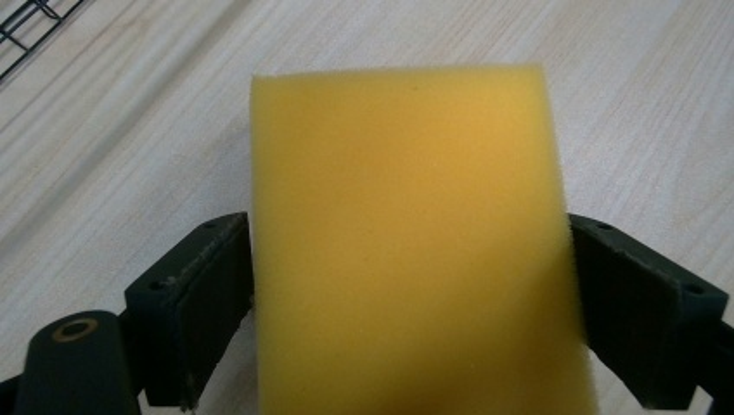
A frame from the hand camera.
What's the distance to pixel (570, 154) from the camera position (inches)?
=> Close to 4.7 inches.
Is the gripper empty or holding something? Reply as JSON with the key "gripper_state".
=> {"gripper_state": "holding something"}
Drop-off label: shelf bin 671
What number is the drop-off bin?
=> Bin 671
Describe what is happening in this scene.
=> A yellow foam block sits between the two black fingers of a gripper. Below is a pale surface with a wood-grain pattern. Part of a dark wire object shows in the top left corner.
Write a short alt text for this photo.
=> Gripper holding a yellow sponge
